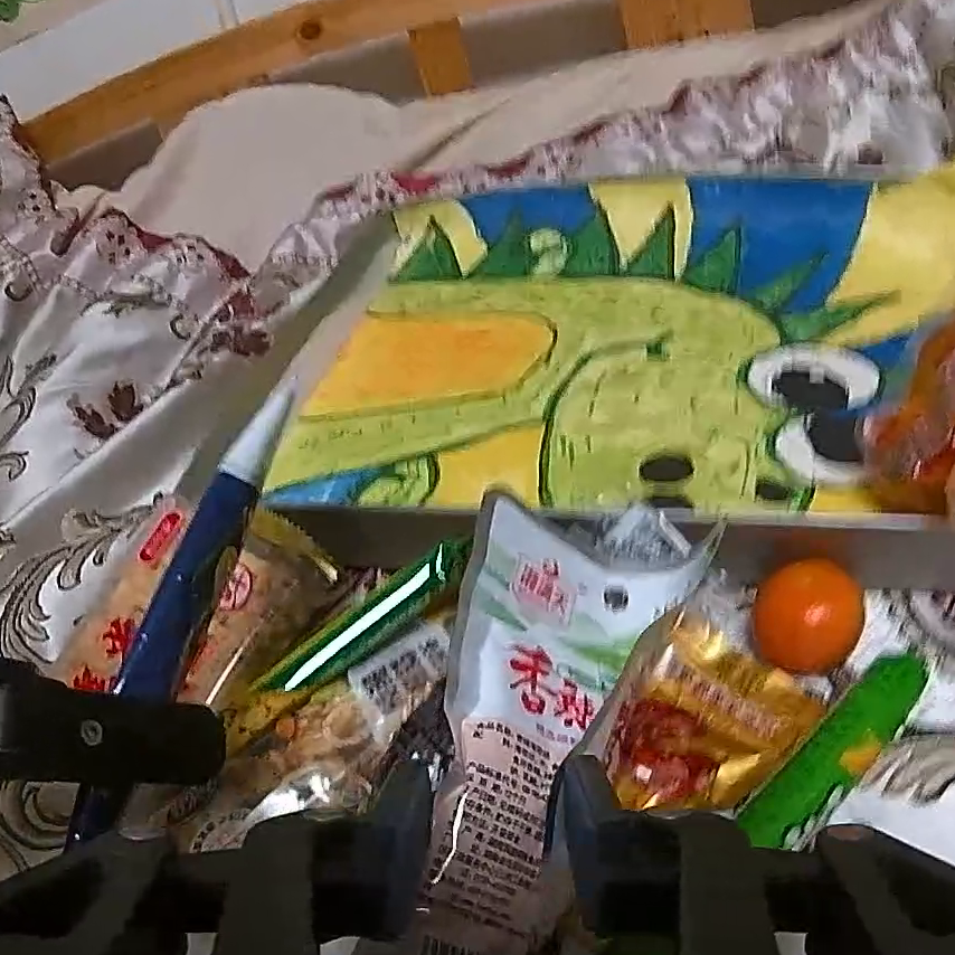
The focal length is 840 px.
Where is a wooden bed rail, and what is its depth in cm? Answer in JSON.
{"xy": [377, 20], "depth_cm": 62.8}
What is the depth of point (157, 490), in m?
0.40
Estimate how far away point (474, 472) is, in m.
0.33
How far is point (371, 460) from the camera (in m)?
0.35
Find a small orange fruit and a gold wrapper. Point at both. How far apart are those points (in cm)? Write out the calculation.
Small orange fruit: at (810, 615), depth: about 22.5 cm
Gold wrapper: at (701, 714), depth: about 21.7 cm
Gap in the image plane: about 4.2 cm
Depth gap = 22.5 - 21.7 = 0.8 cm
Total distance = sqrt(gap in the image plane^2 + depth gap^2) = sqrt(4.2^2 + 0.8^2) = 4.3 cm
